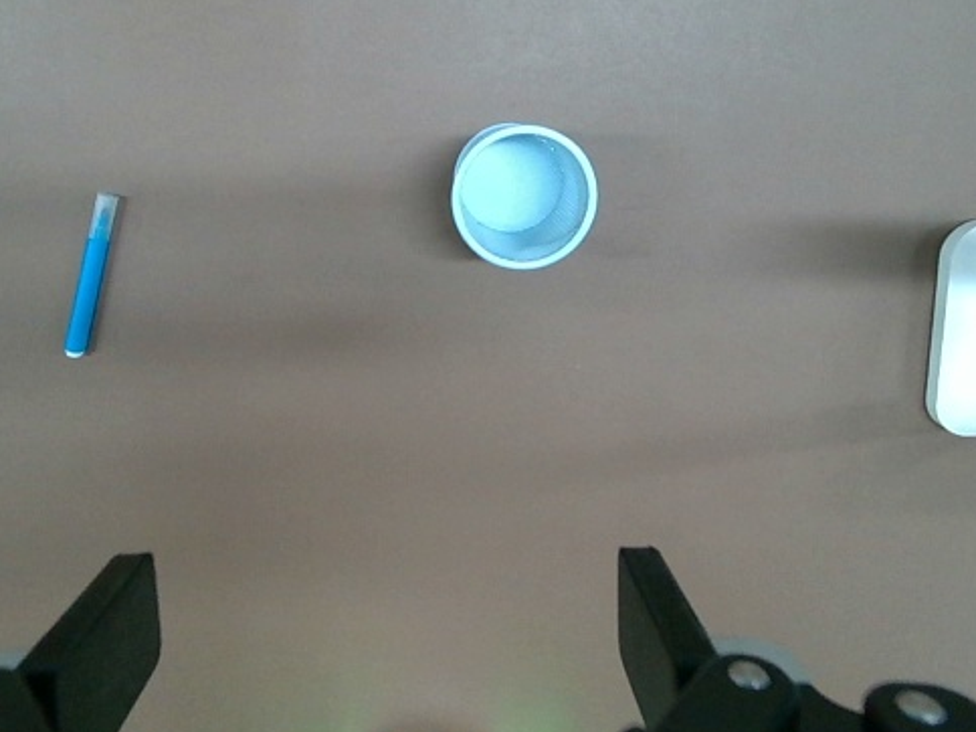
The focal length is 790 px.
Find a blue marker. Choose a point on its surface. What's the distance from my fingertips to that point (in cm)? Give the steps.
Where the fingertips would meet: pixel (389, 563), depth ≈ 16.4 cm
Blue marker: pixel (106, 203), depth ≈ 58.1 cm
Ahead = object depth - fingertip depth = 58.1 - 16.4 = 41.7 cm
Right of the fingertips ≈ -23.9 cm
Down from the fingertips ≈ -11.6 cm
Distance = √(ahead² + right² + down²) = √(41.7² + (-23.9)² + (-11.6)²) = 49.4 cm
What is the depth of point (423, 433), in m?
0.623
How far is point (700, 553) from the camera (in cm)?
64.1
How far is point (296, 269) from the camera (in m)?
0.595
